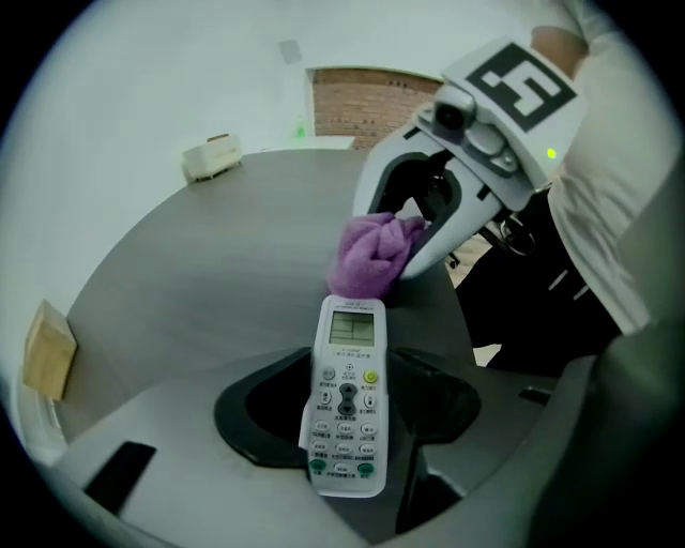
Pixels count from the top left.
Input: Check if the spot at pixel (396, 137) is closer to camera than the spot at pixel (221, 229). Write 1 for yes and 0 for no.
Output: 1
Input: Who's farther from the camera here, the spot at pixel (375, 138) or the spot at pixel (460, 177)?
Output: The spot at pixel (375, 138) is farther.
Input: Please compare the spot at pixel (377, 399) and the spot at pixel (323, 328) and say which is nearer to the camera.
Output: The spot at pixel (377, 399) is the nearer one.
Input: Using depth, how far is the spot at pixel (221, 229) from the spot at pixel (460, 177)?
Output: I get 311mm.
